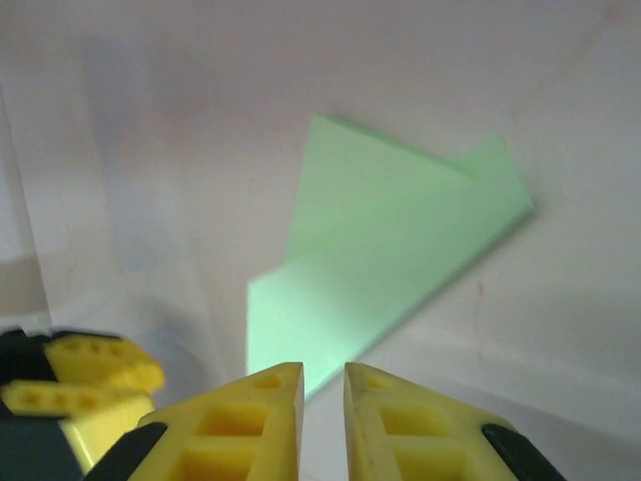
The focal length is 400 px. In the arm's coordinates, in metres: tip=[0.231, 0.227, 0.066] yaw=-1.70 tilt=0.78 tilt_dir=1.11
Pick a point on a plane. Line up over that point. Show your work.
Plane: at (391, 251)
Where the gripper would land: (437, 311)
Offset right in the image ~ -0.019 m
Offset up in the image ~ 0.018 m
Image right, in the arm's axes = (cos(yaw), sin(yaw)) = (cos(-1.70), sin(-1.70)) = (-0.129, -0.992)
Image up, in the arm's axes = (-sin(yaw), cos(yaw)) = (0.992, -0.129)
Move = offset right * image right + offset up * image up = -0.019 * (-0.129, -0.992) + 0.018 * (0.992, -0.129) = (0.020, 0.017) m
New position = tip + move = (0.231, 0.227) + (0.020, 0.017) = (0.251, 0.244) m
Distance to move = sqrt(0.020**2 + 0.017**2) = 0.026 m
Lined up already (within 0.02 m)? 0.026 >= 0.02, so no
